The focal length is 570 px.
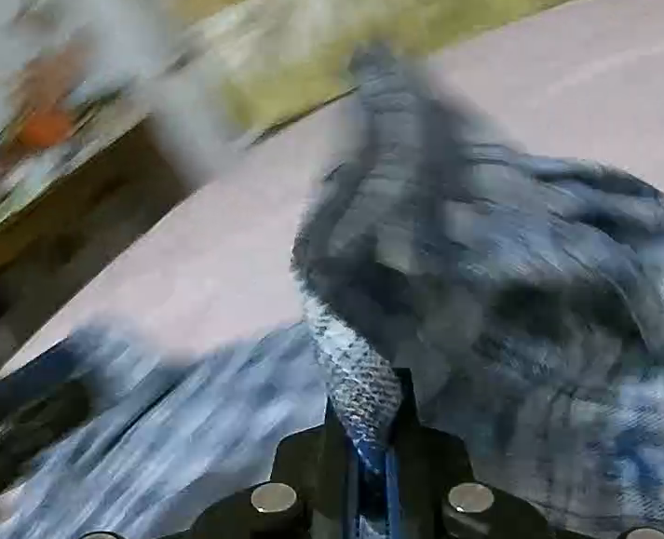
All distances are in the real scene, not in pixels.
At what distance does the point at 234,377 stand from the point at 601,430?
0.318m

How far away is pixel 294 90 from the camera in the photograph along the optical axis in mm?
1353

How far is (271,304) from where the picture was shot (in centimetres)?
54.0

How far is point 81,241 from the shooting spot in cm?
180.4

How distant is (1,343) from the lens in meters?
1.550

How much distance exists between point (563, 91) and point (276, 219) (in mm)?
407

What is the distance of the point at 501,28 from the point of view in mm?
1078

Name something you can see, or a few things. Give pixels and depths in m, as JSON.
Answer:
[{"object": "raised sleeve", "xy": [361, 380], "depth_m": 0.105}]

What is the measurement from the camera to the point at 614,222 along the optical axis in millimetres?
183

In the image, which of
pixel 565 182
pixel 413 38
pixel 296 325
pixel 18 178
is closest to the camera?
pixel 565 182

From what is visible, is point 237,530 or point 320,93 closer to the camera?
point 237,530

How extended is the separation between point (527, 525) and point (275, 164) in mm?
1029

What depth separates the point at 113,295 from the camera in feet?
2.905

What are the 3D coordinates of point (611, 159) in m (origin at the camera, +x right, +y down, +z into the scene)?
(0.228, -0.088, 0.423)

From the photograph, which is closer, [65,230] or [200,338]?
[200,338]

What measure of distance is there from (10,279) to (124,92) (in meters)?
0.712

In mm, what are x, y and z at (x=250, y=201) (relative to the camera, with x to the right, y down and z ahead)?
(-133, -110, 928)

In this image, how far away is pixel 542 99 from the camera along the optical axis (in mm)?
631
